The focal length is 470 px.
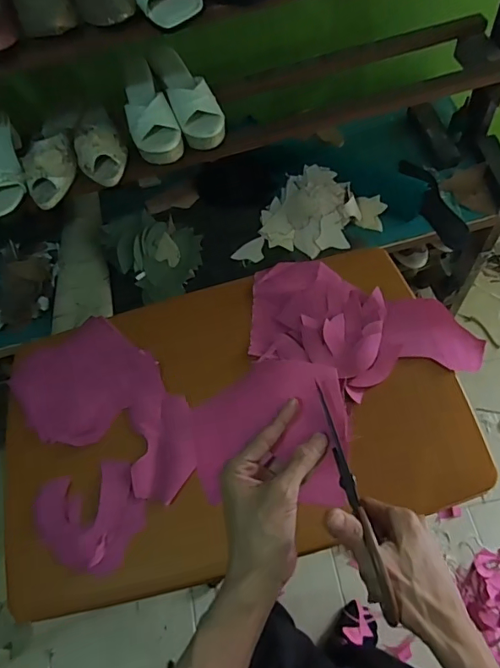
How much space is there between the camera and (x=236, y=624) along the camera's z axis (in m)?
0.353

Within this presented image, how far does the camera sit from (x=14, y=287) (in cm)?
100.2

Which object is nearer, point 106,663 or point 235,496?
point 235,496

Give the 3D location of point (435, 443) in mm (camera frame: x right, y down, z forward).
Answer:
(270, 159, 690)

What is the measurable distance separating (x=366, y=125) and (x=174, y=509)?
99.7 cm

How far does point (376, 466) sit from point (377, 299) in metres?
0.288

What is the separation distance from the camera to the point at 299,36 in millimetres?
1038

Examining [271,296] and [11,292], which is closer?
[271,296]

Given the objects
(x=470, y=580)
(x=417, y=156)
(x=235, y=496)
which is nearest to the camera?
(x=235, y=496)

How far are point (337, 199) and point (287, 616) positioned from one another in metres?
1.034

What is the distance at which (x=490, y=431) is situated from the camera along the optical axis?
1400 millimetres

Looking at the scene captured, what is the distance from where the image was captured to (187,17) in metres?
0.643

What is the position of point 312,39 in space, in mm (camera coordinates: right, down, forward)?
(139, -660, 1062)

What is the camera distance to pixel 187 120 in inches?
32.66

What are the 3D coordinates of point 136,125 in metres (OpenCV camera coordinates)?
(-0.197, -0.361, 0.823)

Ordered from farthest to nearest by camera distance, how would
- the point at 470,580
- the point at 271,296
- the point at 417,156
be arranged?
1. the point at 470,580
2. the point at 417,156
3. the point at 271,296

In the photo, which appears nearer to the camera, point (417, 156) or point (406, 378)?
point (406, 378)

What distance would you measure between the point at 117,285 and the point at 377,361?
0.556m

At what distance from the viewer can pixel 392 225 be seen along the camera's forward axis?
1042mm

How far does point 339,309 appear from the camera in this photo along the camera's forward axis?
82.5cm

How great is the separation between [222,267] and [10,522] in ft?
2.320

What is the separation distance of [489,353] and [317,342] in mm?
951

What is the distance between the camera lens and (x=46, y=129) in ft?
2.934
